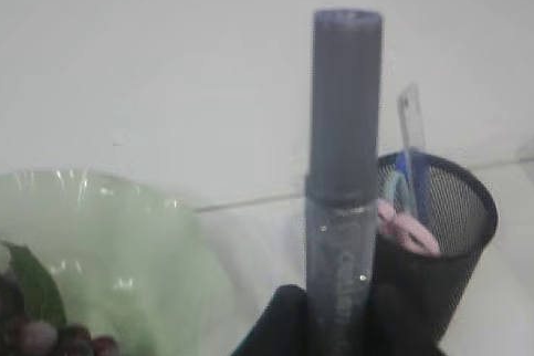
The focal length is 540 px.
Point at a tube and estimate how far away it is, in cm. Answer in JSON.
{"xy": [343, 177], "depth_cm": 9.7}
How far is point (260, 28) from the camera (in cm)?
62.1
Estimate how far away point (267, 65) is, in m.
0.57
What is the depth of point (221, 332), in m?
0.35
